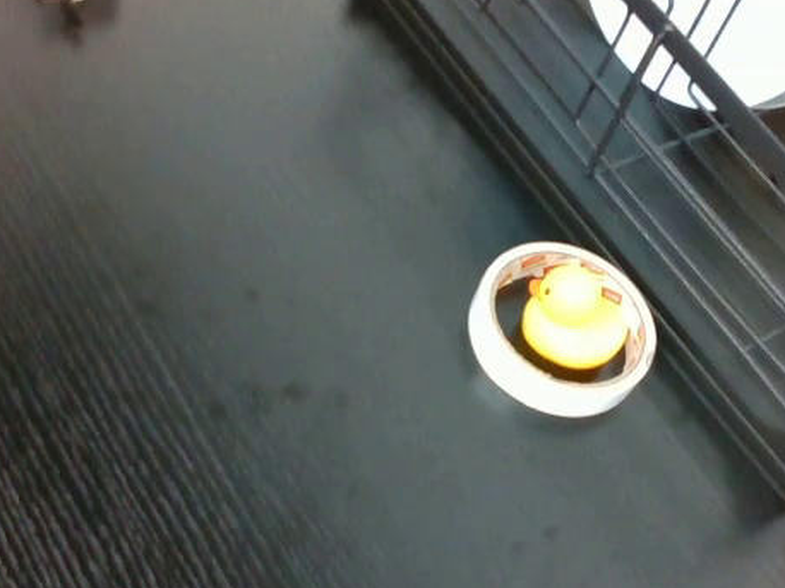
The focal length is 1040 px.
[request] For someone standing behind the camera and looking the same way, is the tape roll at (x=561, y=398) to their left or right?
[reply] right
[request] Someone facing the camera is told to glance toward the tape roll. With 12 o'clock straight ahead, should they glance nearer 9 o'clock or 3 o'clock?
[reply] 9 o'clock
